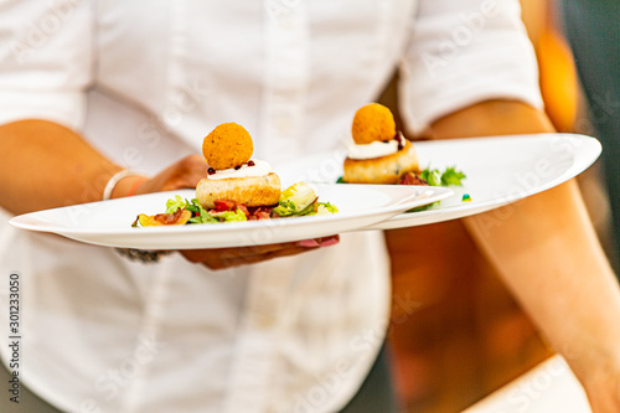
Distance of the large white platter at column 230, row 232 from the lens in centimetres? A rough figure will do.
roughly 51 centimetres
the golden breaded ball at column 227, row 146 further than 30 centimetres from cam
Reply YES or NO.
YES
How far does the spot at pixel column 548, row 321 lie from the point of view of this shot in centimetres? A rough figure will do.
roughly 71 centimetres
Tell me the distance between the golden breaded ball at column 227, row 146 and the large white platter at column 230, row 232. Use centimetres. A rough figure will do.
roughly 14 centimetres
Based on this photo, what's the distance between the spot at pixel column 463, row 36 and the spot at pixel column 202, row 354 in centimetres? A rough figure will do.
roughly 38 centimetres
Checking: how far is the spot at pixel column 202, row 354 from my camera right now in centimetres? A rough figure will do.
roughly 81 centimetres
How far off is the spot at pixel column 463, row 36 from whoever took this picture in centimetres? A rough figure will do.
roughly 83 centimetres
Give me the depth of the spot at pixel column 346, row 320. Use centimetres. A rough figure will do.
roughly 88 centimetres
